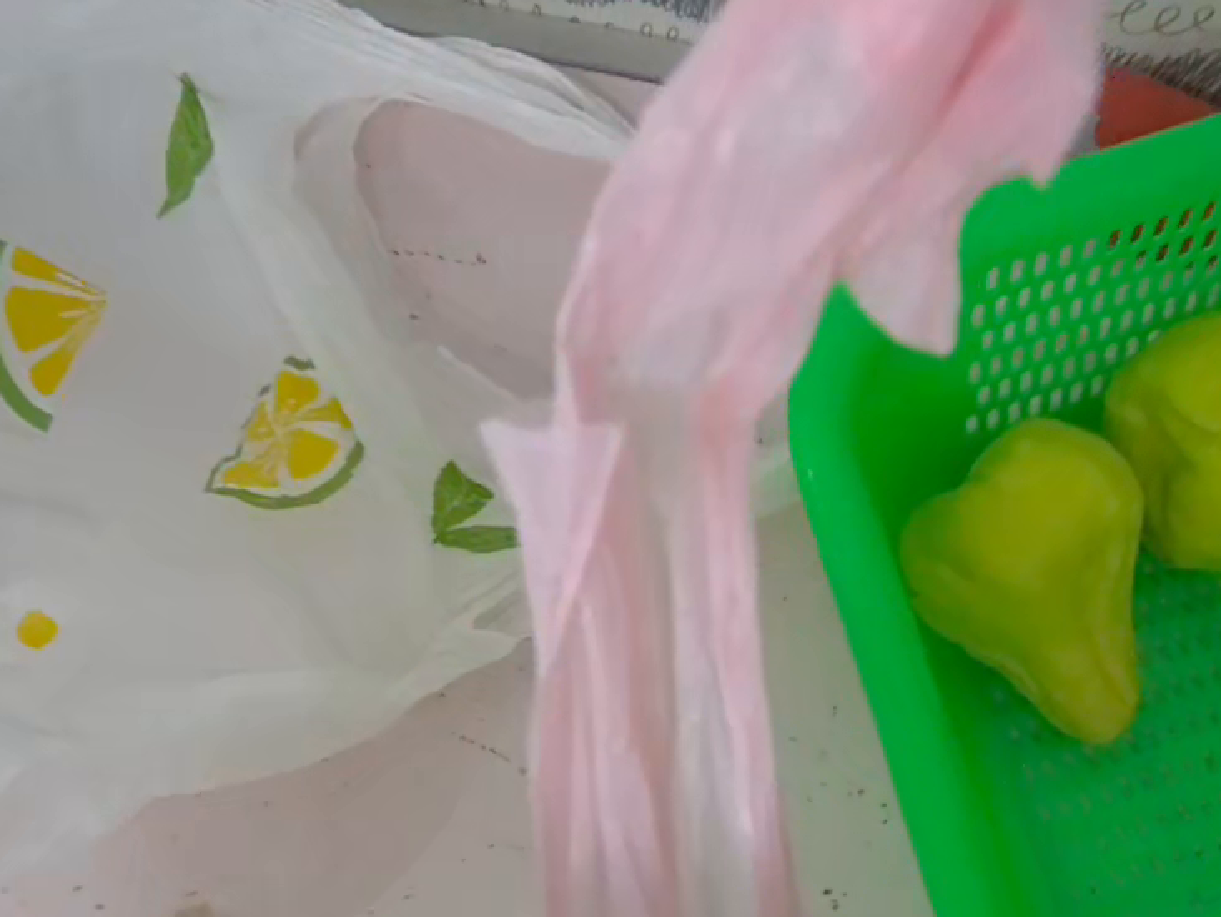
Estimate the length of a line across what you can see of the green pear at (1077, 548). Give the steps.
Physical span ≈ 6.5 cm
Opposite edges: (986, 663), (1135, 476)
Span in the image = √((1135 − 986)² + (663 − 476)²) = 239 px
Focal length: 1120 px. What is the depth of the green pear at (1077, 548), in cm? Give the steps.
Distance = focal length × physical span ÷ span in the image = 1120 × 6.5 ÷ 239 = 30.5 cm
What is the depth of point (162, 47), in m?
0.428
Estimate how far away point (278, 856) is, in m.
0.370
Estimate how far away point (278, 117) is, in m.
0.427
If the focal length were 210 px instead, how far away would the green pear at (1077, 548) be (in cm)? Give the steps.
Distance = focal length × physical span ÷ span in the image = 210 × 6.5 ÷ 239 = 5.7 cm
